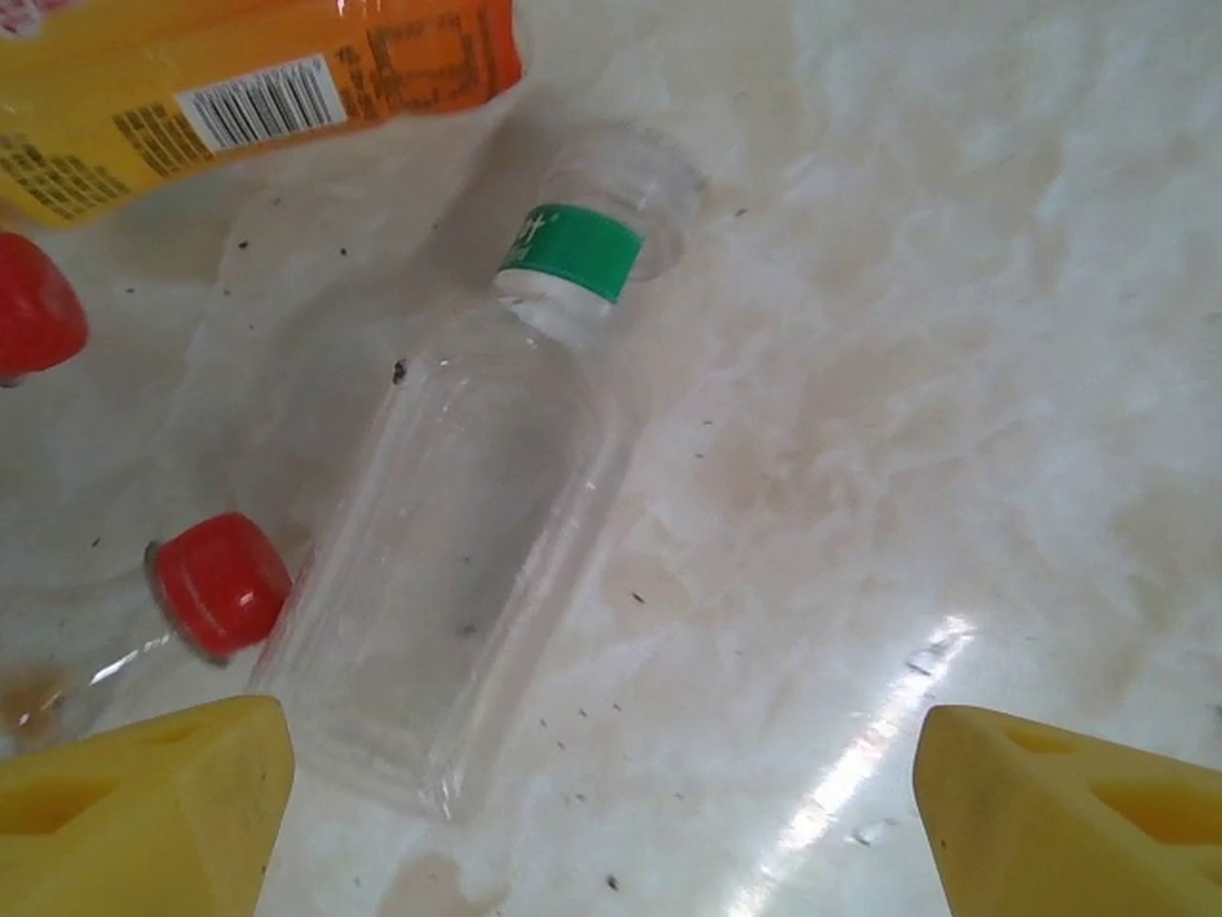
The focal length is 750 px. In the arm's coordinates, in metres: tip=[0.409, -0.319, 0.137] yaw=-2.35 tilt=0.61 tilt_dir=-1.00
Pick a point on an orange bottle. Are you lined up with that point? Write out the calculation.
Orange bottle: at (251, 79)
Going straight down, the gripper lands at: (540, 644)
Gap right in the image ≈ -0.069 m
Gap up in the image ≈ 0.126 m
Image right, in the arm's axes = (cos(yaw), sin(yaw)) = (cos(-2.35), sin(-2.35)) = (-0.703, -0.711)
Image up, in the arm's axes = (-sin(yaw), cos(yaw)) = (0.711, -0.703)
Move = gap right × image right + gap up × image up = -0.069 × (-0.703, -0.711) + 0.126 × (0.711, -0.703) = (0.138, -0.040) m
Target = tip + move = (0.409, -0.319) + (0.138, -0.040) = (0.547, -0.359) m
Distance to move = √(0.138² + (-0.040)²) = 0.144 m
Lined up (within 0.02 m)? 0.144 ≥ 0.02, so no
